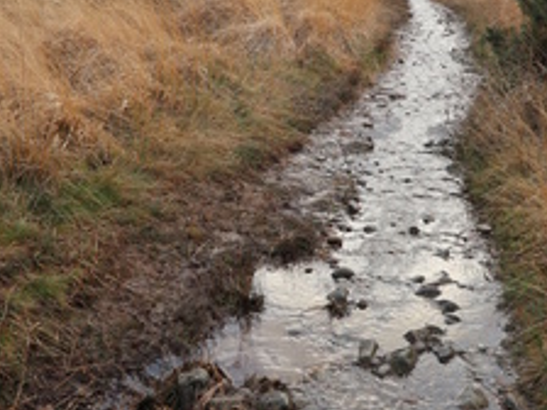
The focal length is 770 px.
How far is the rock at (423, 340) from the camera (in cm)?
436.1
